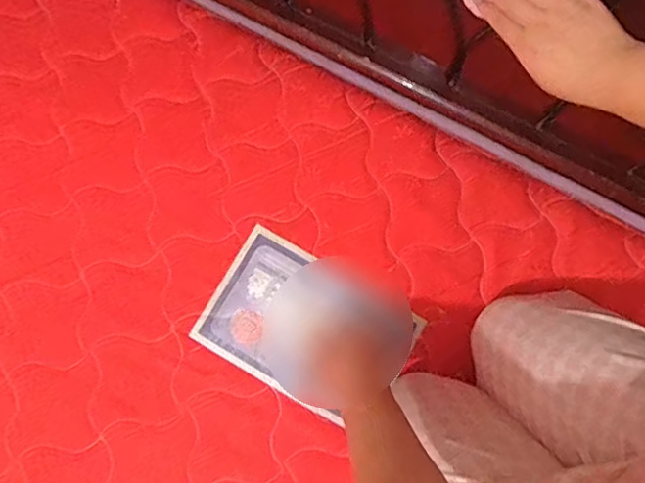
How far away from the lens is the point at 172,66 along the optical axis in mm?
850

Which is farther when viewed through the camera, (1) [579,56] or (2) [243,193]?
(2) [243,193]

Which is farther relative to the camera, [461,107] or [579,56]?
[461,107]

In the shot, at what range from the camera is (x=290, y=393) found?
2.538 ft

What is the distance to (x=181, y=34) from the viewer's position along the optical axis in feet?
2.797

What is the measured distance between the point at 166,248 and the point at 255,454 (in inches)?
11.88

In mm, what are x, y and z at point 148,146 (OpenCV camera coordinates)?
(-256, -143, 844)

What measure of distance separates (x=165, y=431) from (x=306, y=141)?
431 mm

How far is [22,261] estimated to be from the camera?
0.829 meters

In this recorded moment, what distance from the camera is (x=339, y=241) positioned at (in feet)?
2.601

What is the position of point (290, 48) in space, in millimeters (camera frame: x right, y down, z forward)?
(-48, -290, 827)

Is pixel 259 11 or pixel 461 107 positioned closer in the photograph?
pixel 461 107

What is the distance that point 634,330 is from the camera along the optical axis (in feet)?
1.973

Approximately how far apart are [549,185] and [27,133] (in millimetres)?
761

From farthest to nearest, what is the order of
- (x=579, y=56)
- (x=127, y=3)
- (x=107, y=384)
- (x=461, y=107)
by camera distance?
(x=127, y=3) → (x=107, y=384) → (x=461, y=107) → (x=579, y=56)

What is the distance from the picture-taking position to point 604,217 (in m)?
0.751

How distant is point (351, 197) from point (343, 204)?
0.64 inches

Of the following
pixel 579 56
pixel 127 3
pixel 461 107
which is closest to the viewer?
pixel 579 56

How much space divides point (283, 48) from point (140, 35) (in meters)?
0.222

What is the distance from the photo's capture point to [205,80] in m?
0.841

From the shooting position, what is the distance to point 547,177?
766 mm

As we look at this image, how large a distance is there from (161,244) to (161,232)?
0.018 meters

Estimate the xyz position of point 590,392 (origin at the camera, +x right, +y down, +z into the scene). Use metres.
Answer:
(0.275, 0.154, 0.572)
